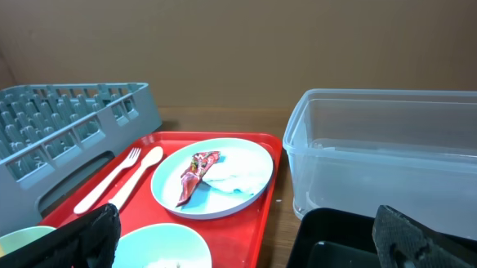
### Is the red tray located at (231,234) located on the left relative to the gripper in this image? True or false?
True.

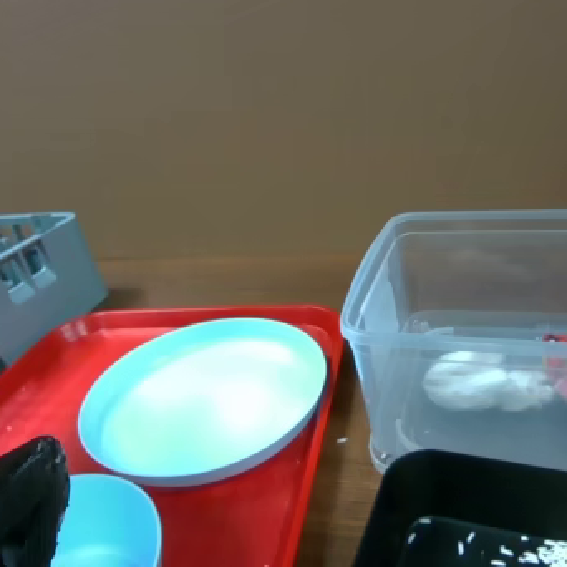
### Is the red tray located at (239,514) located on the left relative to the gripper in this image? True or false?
True.

